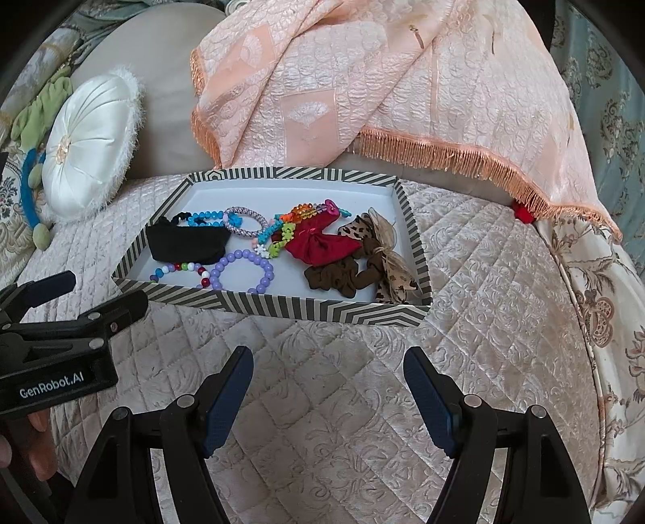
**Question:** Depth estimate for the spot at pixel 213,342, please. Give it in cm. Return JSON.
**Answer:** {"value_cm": 20.5}

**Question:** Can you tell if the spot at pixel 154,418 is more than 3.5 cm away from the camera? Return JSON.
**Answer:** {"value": true}

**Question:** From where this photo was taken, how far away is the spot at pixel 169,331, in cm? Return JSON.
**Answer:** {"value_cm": 20.9}

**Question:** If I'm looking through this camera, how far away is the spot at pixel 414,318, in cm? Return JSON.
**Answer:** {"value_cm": 20.6}

